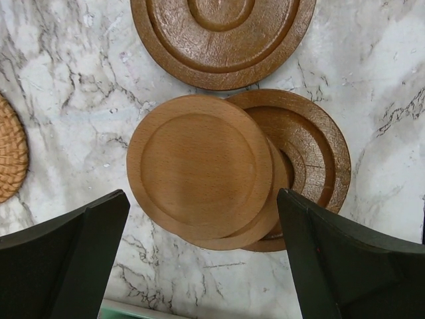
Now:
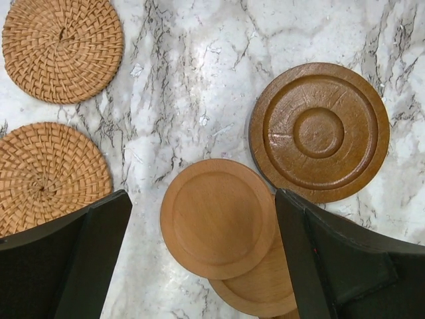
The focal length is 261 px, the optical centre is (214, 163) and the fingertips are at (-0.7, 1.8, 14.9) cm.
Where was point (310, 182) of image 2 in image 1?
[222, 64]
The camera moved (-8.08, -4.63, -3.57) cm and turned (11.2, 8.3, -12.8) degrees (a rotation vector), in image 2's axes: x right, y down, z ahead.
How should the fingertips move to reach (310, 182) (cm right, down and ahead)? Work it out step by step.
In image 1: (222, 64)
Lens distortion: small
With the camera's turn undone = (222, 64) rotated by (-11.2, -8.3, 12.8) degrees = (200, 118)
Parallax in x = 200 - 310 = -110 px
Pixels from centre = 200 - 214 = -14 px
Depth = (focal length * move right - pixels from centre * move ahead) / parallax = (261 * (-8.08) - (-14) * (-3.57)) / (-110) = (-2108.88 - 49.98) / (-110) = -2158.86 / (-110) = 19.6 cm
Right of the camera = (x - centre x) * depth / focal length = (310 - 214) * 19.6 / 261 = 7.2 cm
Down from the camera = (y - centre y) * depth / focal length = (182 - 163) * 19.6 / 261 = 1.4 cm
From the fingertips = (right, down, depth) - fingertips = (7.2, 1.4, 19.6) - (-0.7, 1.8, 14.9) = (7.9, -0.4, 4.7) cm
Would the fingertips close on that exact spot? no
